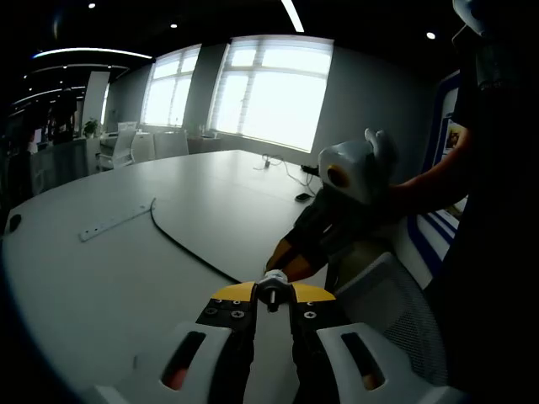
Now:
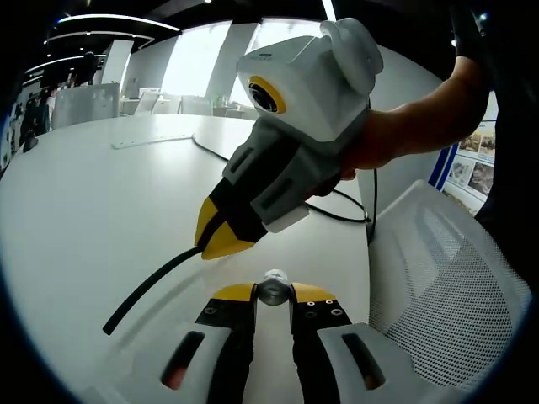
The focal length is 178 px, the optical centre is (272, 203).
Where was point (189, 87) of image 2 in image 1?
[166, 116]
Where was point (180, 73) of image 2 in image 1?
[157, 103]
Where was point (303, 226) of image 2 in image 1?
hidden
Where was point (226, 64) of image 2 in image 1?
[199, 89]
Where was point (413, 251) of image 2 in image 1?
hidden
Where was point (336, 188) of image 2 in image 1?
hidden
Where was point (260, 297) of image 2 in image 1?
on the gripper
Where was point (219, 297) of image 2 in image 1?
on the gripper
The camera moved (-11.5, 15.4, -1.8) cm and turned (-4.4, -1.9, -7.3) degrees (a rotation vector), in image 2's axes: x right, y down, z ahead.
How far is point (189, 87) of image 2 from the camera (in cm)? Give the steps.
Match in image 1: (166, 116)
Lens distortion: too large to triangulate
Depth by eye ~ 295.6 cm
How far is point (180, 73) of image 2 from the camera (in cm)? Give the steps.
Match in image 1: (157, 103)
Lens distortion: too large to triangulate
Depth by eye ~ 291.6 cm
